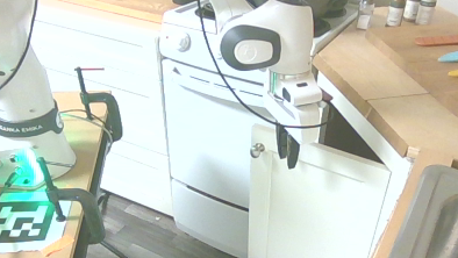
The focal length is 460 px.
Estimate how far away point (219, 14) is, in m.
0.900
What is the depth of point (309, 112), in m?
0.861
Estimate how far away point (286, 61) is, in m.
0.854
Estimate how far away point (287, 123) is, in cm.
92.8
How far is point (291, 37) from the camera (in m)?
0.827
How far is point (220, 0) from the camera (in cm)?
88.3
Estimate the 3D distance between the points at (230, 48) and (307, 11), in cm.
15.3
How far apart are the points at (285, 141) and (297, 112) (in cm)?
15.8
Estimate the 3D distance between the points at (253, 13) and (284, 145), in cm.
30.2
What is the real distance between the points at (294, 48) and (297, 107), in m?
0.107
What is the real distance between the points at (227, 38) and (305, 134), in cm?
22.6
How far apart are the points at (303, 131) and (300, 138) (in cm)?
1.8
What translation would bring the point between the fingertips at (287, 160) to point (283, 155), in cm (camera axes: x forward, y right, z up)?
0.7, -1.0, 1.3
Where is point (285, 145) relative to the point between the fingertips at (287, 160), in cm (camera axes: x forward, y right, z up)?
-0.3, -0.5, 3.3
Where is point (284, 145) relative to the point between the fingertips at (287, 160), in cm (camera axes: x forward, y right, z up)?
-0.5, -0.8, 3.3
